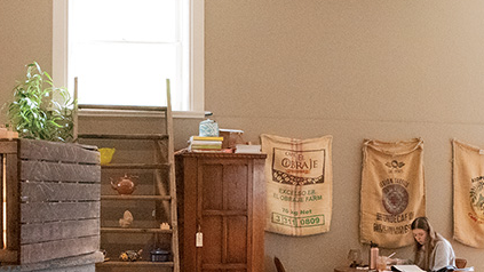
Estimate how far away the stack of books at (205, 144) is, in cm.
723.0
